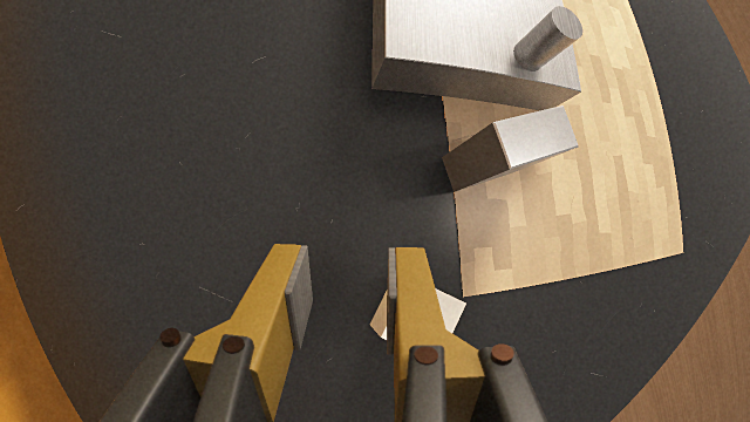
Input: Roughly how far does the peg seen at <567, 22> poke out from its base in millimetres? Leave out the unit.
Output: 40
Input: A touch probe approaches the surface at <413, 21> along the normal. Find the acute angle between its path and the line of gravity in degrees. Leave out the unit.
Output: 0
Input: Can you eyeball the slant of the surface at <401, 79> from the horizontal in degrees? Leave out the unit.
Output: 90
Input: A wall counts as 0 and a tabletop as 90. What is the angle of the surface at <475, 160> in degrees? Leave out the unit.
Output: 0
